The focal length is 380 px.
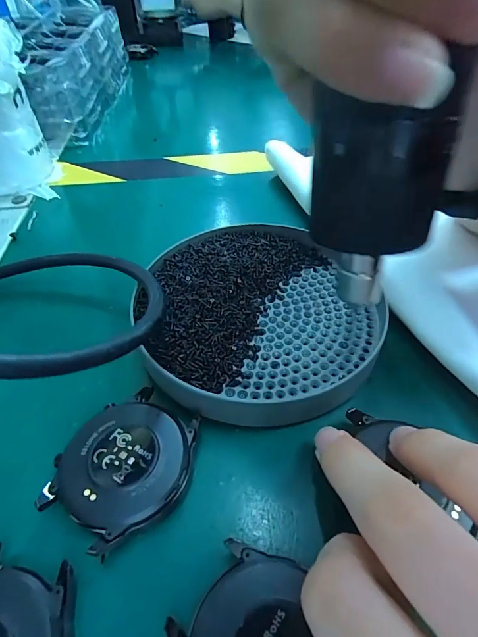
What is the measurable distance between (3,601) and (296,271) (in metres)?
0.169

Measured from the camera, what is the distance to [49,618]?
100mm

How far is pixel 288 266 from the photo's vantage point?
20.1 centimetres

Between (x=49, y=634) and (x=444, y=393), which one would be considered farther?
(x=444, y=393)

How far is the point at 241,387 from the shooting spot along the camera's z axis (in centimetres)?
15.2

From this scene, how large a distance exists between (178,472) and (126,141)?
610 mm

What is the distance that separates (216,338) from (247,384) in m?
0.025

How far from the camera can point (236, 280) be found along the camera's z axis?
189 mm

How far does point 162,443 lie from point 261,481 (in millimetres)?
38

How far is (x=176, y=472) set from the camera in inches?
5.00

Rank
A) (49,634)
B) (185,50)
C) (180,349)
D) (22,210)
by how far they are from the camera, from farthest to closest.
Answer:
(185,50) > (22,210) > (180,349) > (49,634)

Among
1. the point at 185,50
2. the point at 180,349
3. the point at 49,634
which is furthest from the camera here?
the point at 185,50

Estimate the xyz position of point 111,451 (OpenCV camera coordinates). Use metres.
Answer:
(-0.044, 0.046, 0.131)

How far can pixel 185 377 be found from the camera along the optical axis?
151 mm

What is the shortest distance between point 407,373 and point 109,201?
25.1 centimetres

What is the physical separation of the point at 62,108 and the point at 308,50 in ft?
0.975

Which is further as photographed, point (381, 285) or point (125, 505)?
point (381, 285)

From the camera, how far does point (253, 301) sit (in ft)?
0.603

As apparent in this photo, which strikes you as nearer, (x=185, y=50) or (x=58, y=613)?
(x=58, y=613)

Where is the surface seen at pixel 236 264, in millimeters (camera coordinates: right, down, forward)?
(-2, -28, 195)

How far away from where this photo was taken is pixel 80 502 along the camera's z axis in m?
0.120

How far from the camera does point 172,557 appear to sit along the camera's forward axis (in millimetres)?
120

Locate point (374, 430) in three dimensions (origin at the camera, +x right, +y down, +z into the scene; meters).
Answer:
(0.049, 0.040, 0.136)
